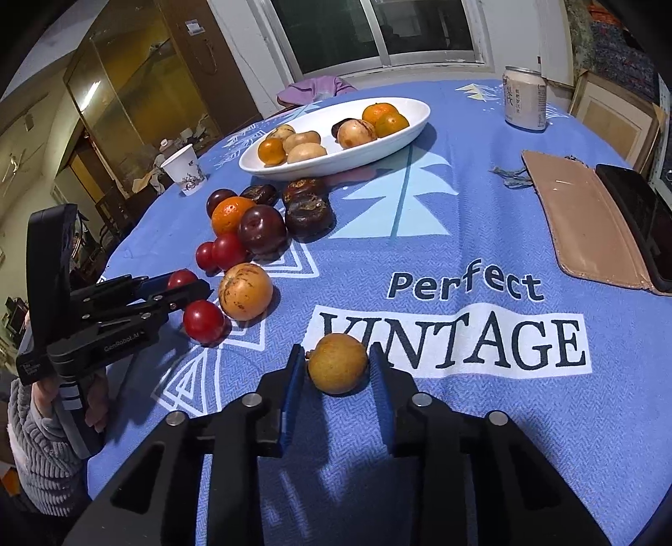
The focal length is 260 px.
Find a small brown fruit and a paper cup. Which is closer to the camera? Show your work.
Small brown fruit: pixel (337, 364), depth ≈ 10.7 cm
Paper cup: pixel (183, 167), depth ≈ 36.8 cm
Comparison: 10.7 < 36.8
Answer: small brown fruit
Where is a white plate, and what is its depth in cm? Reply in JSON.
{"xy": [339, 160], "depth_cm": 21.3}
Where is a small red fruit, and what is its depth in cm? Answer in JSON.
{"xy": [229, 253], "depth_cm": 19.4}
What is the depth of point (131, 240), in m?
0.38
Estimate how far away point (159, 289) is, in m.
0.19
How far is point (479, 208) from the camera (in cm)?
16.5
